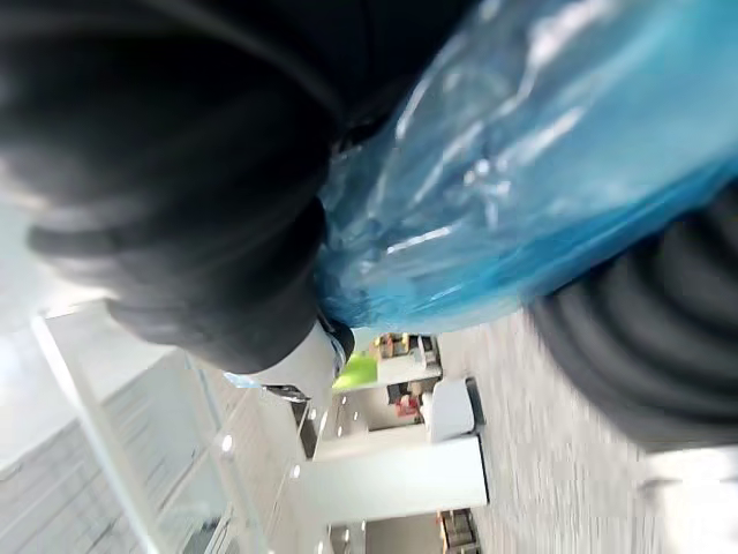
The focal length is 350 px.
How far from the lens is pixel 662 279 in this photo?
6.1cm

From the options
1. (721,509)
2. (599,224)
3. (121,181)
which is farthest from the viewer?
(721,509)

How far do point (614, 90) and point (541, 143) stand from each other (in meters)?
0.010

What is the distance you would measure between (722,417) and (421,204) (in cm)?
10.5

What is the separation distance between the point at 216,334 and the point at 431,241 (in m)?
0.045

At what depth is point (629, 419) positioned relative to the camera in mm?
78

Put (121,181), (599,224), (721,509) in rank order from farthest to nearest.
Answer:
(721,509)
(599,224)
(121,181)

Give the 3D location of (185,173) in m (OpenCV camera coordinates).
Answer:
(-0.020, -0.013, 0.039)

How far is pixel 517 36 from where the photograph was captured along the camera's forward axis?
0.041 m

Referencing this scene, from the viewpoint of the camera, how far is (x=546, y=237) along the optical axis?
2.58 inches

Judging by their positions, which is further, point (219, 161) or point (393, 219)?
point (393, 219)

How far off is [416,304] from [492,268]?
0.067 ft

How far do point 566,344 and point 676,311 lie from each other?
0.064ft

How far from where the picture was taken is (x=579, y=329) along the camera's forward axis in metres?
0.068

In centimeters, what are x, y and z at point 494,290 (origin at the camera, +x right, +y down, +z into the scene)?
(3.1, 0.0, 7.9)

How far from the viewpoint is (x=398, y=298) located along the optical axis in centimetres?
8.4

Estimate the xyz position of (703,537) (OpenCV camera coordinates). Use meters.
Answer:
(0.086, 0.061, 0.083)

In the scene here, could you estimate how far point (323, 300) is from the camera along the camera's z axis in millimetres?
88

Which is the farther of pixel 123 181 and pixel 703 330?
pixel 703 330

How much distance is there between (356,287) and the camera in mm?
82

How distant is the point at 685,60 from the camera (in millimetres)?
41

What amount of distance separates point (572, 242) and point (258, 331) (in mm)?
64
